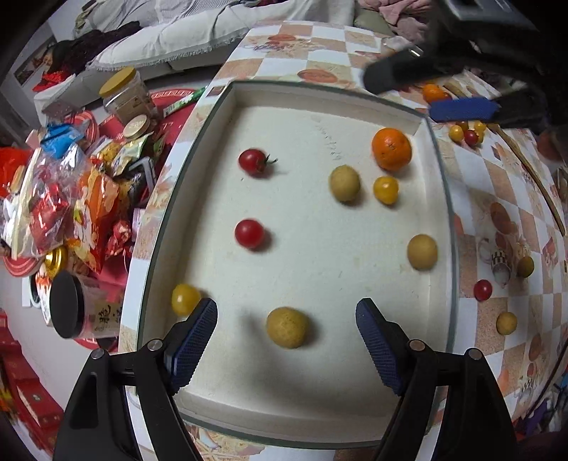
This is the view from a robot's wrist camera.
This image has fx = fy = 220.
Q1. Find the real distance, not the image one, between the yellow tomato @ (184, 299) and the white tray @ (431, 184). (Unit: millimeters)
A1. 223

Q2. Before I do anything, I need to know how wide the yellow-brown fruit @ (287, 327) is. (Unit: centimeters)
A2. 2.8

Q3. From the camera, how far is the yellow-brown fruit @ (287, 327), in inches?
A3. 4.7

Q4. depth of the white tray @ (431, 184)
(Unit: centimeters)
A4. 16.5

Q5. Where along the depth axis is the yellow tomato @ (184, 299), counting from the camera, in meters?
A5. 0.130

